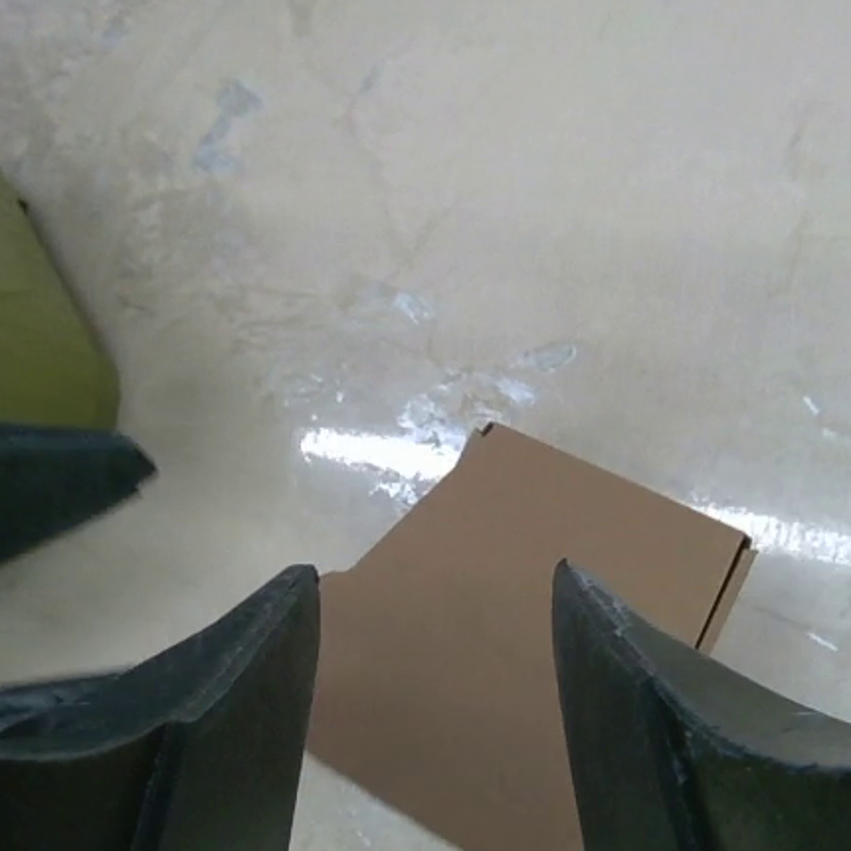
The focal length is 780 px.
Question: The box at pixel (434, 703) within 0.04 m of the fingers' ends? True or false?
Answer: false

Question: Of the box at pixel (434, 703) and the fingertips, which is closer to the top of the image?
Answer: the fingertips

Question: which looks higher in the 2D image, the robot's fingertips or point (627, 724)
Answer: the robot's fingertips

